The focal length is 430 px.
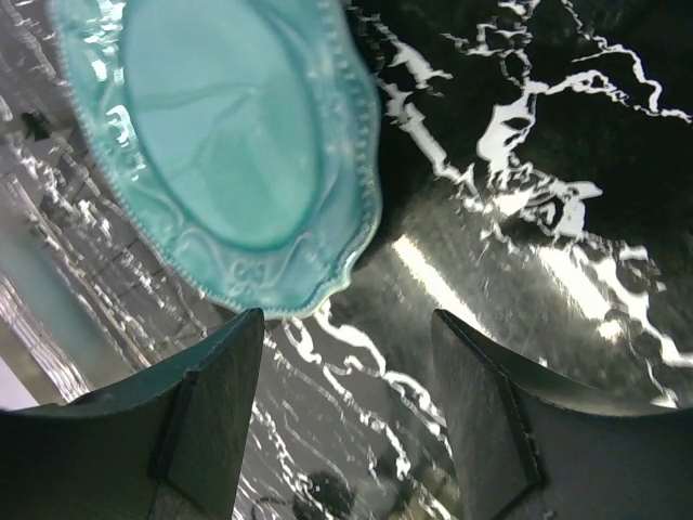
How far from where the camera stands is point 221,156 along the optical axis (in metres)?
0.218

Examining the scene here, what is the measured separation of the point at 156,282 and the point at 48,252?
0.234 metres

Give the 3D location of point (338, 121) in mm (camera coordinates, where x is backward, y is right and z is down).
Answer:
(-157, -5, -53)

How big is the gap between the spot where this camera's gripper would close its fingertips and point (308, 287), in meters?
0.059

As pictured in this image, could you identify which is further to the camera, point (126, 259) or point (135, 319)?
point (135, 319)

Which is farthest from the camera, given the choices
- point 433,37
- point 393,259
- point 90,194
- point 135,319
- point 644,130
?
point 135,319

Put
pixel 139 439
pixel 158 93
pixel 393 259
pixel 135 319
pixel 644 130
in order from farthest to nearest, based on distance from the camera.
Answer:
pixel 135 319
pixel 158 93
pixel 393 259
pixel 644 130
pixel 139 439

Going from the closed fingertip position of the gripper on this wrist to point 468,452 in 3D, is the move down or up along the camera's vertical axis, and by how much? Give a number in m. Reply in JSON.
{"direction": "down", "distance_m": 0.028}

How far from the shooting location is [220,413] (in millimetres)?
100

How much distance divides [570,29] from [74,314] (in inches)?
15.13

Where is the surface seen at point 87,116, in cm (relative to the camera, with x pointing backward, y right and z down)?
(-24.2, -15.2, -8.6)

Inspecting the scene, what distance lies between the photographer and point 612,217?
13.5cm

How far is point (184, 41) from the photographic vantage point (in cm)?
19.4

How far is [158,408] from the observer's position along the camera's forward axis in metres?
0.070

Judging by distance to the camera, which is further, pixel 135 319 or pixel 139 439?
pixel 135 319

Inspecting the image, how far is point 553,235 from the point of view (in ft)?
0.488

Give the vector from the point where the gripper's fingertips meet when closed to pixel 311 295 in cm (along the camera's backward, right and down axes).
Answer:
(-5.4, -1.7, -0.5)

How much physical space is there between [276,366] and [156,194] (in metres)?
0.144

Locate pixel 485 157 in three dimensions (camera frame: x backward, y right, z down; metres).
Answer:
(-0.149, 0.048, -0.038)

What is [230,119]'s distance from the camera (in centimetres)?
20.2

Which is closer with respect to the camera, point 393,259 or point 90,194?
point 393,259

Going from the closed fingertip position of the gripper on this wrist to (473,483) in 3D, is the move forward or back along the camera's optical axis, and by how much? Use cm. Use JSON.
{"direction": "back", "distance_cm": 4.8}

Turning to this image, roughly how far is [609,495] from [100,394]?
8.4cm

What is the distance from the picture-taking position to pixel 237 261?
9.66 inches

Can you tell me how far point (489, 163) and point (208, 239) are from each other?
0.570ft

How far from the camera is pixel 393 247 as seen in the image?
0.193 metres

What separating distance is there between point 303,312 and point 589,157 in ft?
0.455
